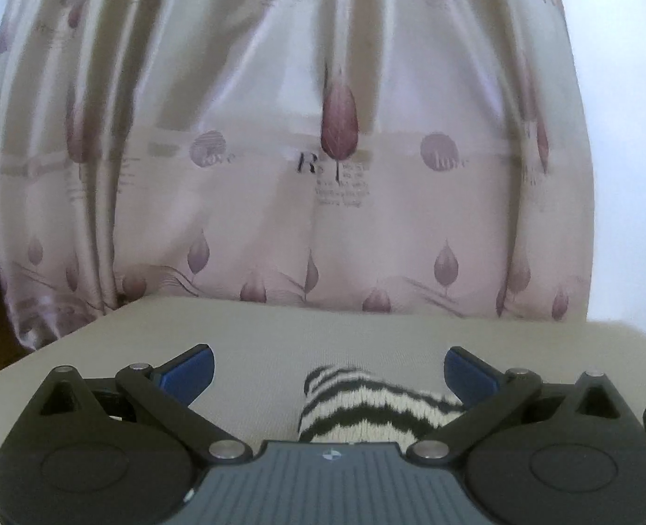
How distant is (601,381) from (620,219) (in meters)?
0.796

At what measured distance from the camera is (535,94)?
50.4 cm

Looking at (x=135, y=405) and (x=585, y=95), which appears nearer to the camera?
(x=135, y=405)

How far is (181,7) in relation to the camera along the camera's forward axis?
1.698 ft

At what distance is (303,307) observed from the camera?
65.9cm

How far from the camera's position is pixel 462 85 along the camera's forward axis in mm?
550

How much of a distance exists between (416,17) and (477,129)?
252 mm

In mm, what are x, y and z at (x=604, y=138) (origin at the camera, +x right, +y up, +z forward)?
(626, 281, 538)

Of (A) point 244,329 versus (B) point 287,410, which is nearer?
(B) point 287,410

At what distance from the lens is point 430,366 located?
0.443m

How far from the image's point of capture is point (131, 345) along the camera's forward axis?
0.454 m

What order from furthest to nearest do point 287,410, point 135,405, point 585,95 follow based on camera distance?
1. point 585,95
2. point 287,410
3. point 135,405

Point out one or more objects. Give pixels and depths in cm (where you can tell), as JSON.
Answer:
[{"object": "beige cloth-covered table", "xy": [287, 341], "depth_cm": 51.6}, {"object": "small black-and-white zebra-striped knitted garment", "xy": [362, 409]}]

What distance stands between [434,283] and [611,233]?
45.8 cm

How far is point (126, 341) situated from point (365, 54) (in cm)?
62.5

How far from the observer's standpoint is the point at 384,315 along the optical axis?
655 millimetres

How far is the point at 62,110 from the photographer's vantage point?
1.824ft

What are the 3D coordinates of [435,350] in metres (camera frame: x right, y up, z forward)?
(0.172, -0.136, 0.500)
